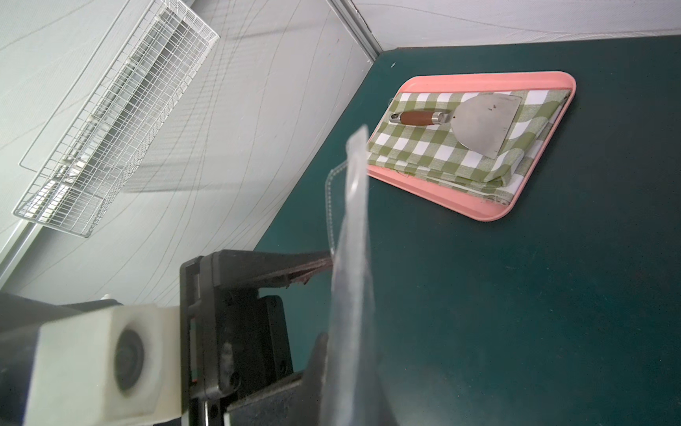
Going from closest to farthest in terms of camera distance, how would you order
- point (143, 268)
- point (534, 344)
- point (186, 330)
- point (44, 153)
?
1. point (186, 330)
2. point (534, 344)
3. point (44, 153)
4. point (143, 268)

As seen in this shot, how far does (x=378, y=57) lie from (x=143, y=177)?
2.085 feet

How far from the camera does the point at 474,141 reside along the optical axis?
397 millimetres

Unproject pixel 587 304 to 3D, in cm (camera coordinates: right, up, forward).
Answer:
(24.0, -8.2, 26.9)

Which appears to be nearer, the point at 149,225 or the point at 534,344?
the point at 534,344

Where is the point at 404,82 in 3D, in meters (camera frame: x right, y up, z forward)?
(0.145, 0.279, 0.598)

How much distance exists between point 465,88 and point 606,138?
8.35 inches

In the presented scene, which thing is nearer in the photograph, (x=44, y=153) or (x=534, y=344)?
(x=534, y=344)

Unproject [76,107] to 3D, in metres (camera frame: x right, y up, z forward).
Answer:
(-0.449, 0.166, 0.427)

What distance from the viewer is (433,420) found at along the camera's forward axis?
30.9 cm

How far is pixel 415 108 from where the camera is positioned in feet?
1.698

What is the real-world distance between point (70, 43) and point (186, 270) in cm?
51.1

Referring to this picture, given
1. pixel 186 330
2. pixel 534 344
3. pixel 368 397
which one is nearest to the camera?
pixel 368 397

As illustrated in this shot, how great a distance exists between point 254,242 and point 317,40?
1.664ft

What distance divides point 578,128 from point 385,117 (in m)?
0.320

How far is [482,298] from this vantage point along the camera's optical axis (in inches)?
12.85

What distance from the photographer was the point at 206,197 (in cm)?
61.7

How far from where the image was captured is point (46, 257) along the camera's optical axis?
19.39 inches

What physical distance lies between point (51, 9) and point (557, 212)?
29.66 inches

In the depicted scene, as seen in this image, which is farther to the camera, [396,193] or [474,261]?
[396,193]

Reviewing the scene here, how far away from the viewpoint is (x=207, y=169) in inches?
23.41

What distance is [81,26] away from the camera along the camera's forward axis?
400 millimetres

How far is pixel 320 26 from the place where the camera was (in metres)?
0.611
